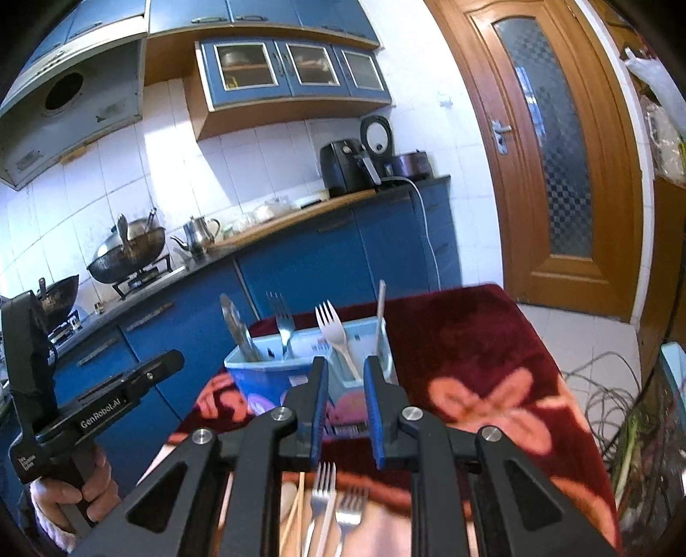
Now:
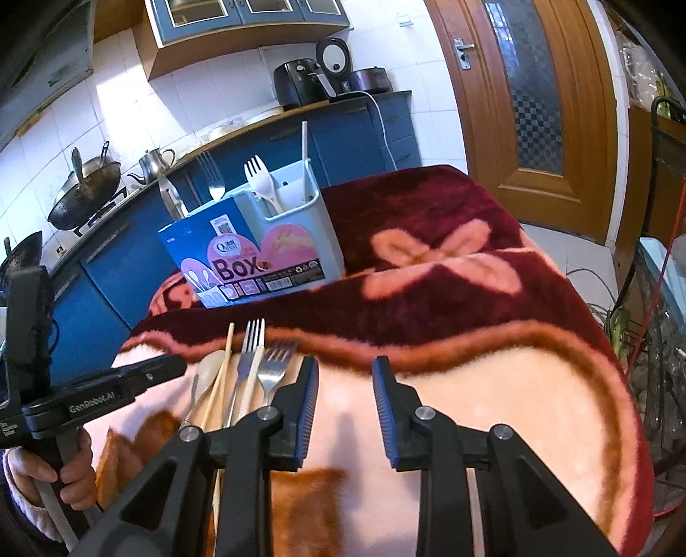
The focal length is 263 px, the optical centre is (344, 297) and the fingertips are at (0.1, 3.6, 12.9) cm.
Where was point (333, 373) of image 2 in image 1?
[398, 520]
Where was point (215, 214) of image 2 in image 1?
[293, 374]
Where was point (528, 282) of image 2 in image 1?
[557, 441]
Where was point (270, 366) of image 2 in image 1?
[347, 514]
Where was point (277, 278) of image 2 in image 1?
[345, 425]
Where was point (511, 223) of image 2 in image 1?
[551, 370]
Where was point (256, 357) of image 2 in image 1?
[331, 500]
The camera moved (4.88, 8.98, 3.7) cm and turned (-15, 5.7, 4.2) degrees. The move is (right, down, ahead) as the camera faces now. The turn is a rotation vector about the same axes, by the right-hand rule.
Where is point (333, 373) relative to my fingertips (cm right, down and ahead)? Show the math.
Match in image 1: (398, 520)
Lens distortion: too large to triangulate
Depth by eye ~ 17.7 cm
Right of the camera ~ -0.7 cm
Down from the camera ~ 5.3 cm
From the fingertips = (right, down, depth) - fingertips = (-0.7, 5.3, 17.7) - (0.1, 3.6, 12.9) = (-0.8, 1.7, 4.8) cm
Between the fingers? no
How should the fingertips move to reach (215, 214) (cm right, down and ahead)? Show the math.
Match in image 1: (293, 374)
Lens distortion: too large to triangulate
Depth by eye ~ 21.2 cm
Right of the camera ~ -11.8 cm
Down from the camera ~ -7.6 cm
From the fingertips = (right, down, depth) - fingertips = (-11.8, -7.6, 21.2) - (0.1, 3.6, 12.9) = (-11.9, -11.2, 8.3) cm
Between the fingers? no
